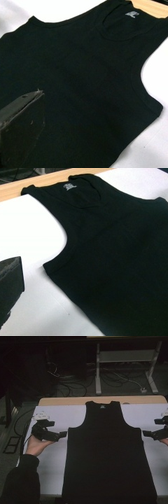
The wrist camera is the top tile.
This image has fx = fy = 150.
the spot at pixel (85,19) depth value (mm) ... 357
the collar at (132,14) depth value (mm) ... 339
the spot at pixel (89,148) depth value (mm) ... 192
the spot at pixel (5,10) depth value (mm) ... 467
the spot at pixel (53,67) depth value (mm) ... 286
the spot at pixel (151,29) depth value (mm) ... 295
